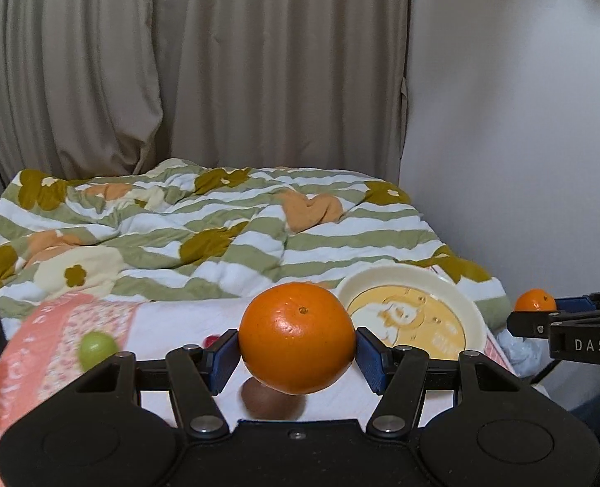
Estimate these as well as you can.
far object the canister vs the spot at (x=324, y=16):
Not in frame
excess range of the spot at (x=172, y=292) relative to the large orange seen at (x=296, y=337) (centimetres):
51.6
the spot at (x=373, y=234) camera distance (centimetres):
90.5
